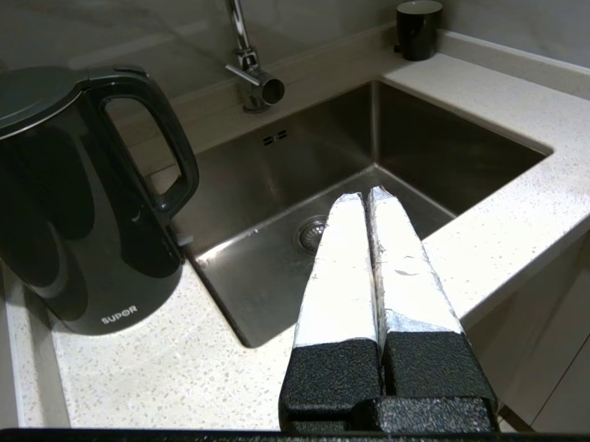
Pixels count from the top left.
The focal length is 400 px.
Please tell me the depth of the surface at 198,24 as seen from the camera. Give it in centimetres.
67.5
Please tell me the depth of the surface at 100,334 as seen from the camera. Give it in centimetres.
41.7
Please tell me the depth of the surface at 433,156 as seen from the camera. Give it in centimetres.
75.2
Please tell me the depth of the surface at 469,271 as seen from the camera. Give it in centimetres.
40.5
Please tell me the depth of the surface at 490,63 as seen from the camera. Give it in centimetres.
73.9
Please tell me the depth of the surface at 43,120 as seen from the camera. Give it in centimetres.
29.7
